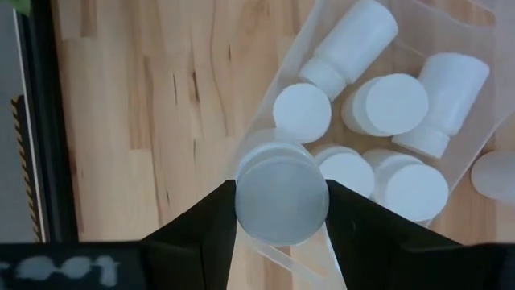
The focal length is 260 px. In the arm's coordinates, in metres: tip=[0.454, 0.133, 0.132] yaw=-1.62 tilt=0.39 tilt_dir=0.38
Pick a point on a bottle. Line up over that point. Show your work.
Bottle: at (281, 197)
Spot straight below the gripper: (283, 193)
Gap right in the picture ≈ 0.000 m
Gap up in the picture ≈ 0.001 m
Picture right, in the arm's axes = (cos(yaw), sin(yaw)) = (cos(-1.62), sin(-1.62)) = (-0.049, -0.999)
Picture up, in the arm's axes = (-sin(yaw), cos(yaw)) = (0.999, -0.049)
Move = gap right × picture right + gap up × picture up = 0.000 × (-0.049, -0.999) + 0.001 × (0.999, -0.049) = (0.001, 0.000) m
New position = tip + move = (0.454, 0.133) + (0.001, 0.000) = (0.455, 0.133) m
Length of the move = √(0.001² + 0.000²) = 0.001 m
Lined up before the move (within 0.02 m)? 0.001 < 0.02, so yes
